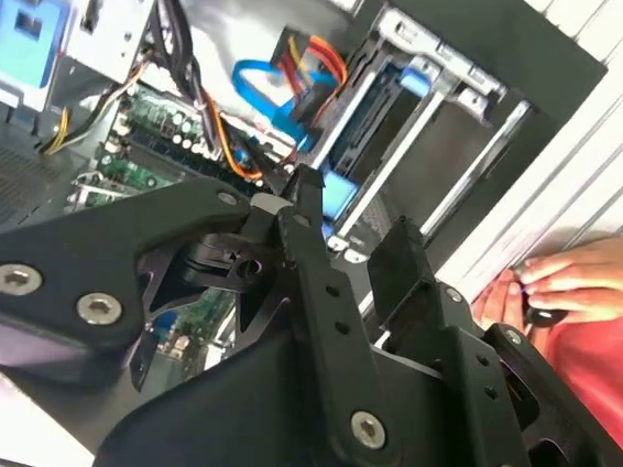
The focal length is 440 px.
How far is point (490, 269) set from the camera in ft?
1.66

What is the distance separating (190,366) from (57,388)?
44.4 cm

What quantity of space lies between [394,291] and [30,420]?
0.318 ft

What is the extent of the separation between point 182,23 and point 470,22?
0.16 metres

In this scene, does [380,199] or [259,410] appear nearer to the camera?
[259,410]

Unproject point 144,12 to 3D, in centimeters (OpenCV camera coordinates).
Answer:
(-8.3, -11.0, 21.9)

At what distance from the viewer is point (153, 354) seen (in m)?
0.47

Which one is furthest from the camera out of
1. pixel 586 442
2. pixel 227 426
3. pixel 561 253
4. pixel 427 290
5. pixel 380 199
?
pixel 561 253

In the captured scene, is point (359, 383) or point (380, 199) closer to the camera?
point (359, 383)

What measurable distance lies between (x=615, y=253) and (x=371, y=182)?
333 millimetres

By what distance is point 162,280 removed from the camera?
3.91 inches

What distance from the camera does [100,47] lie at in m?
0.23

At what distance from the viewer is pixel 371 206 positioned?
1.245 ft

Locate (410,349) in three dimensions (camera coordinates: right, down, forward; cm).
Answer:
(2.5, 3.0, 11.0)

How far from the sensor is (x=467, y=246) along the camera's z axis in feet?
1.60

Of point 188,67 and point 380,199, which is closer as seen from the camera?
point 188,67

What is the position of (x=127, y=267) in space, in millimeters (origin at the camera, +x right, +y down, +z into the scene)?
(-31, 6, 75)

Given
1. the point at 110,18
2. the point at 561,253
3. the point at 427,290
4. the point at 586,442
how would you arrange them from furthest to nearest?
the point at 561,253 → the point at 110,18 → the point at 427,290 → the point at 586,442

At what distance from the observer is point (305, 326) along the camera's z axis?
0.08 m

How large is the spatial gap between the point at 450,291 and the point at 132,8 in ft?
0.67

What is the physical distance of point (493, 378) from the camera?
0.09 meters

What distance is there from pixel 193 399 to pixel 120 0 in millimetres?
220

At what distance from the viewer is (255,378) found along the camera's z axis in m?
0.07
